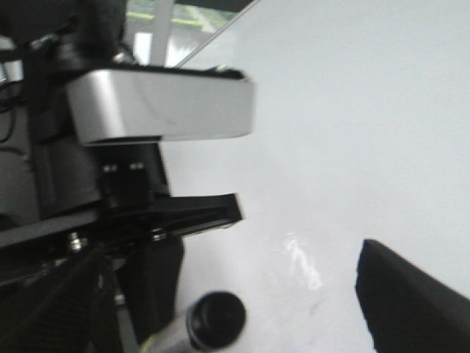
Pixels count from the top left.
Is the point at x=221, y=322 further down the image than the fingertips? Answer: yes
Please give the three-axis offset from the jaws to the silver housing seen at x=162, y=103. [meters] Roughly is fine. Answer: left 0.03 m; up 0.05 m; forward 0.03 m
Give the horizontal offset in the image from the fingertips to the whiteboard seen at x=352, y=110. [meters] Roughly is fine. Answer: right 0.14 m
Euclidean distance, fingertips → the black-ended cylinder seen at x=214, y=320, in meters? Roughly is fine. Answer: 0.02 m
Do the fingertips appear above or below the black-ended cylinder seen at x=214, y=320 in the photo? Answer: above
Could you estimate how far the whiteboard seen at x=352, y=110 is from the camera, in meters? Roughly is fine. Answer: 0.44 m
